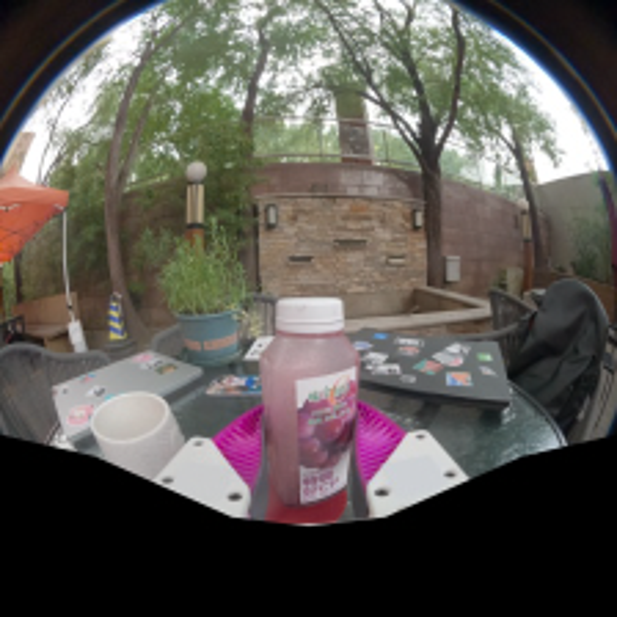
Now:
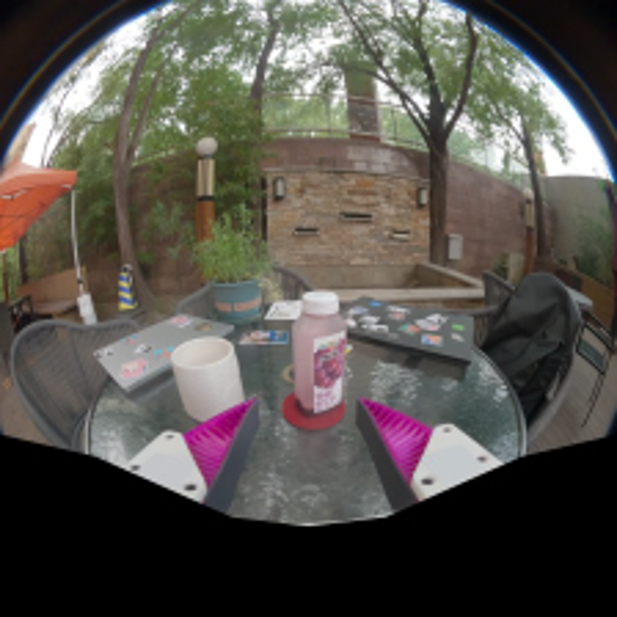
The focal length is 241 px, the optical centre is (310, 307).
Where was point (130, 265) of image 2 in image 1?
[120, 294]
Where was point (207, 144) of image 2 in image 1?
[197, 169]
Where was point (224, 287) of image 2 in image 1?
[192, 320]
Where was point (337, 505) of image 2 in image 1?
out of view
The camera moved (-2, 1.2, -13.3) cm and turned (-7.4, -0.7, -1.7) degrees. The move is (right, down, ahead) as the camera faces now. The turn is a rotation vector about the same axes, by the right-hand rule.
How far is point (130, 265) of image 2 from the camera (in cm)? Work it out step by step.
Match in image 1: (120, 294)
Lens distortion: too large to triangulate
Depth ≈ 253.9 cm
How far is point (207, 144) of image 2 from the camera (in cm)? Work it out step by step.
Match in image 1: (197, 169)
Lens distortion: too large to triangulate
Depth ≈ 195.3 cm
